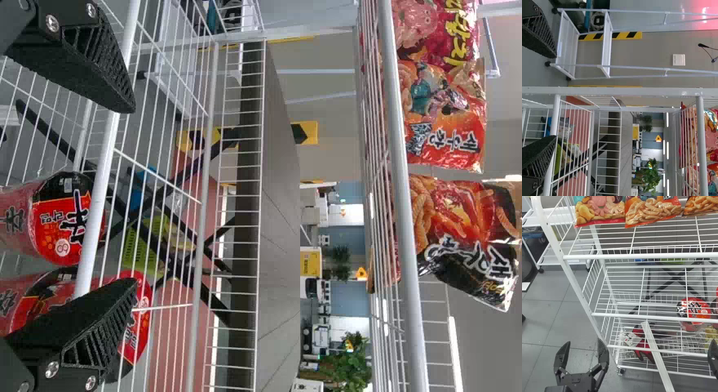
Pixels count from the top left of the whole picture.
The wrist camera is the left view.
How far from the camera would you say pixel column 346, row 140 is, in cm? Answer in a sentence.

Pixel column 346, row 140 lies at roughly 168.6 centimeters from the camera.

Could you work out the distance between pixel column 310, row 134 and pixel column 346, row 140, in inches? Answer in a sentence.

The vector from pixel column 310, row 134 to pixel column 346, row 140 has a length of 7.6 inches.

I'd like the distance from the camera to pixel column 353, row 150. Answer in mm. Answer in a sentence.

The distance from the camera to pixel column 353, row 150 is 1778 millimeters.

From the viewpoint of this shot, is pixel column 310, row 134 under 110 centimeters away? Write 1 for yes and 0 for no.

0

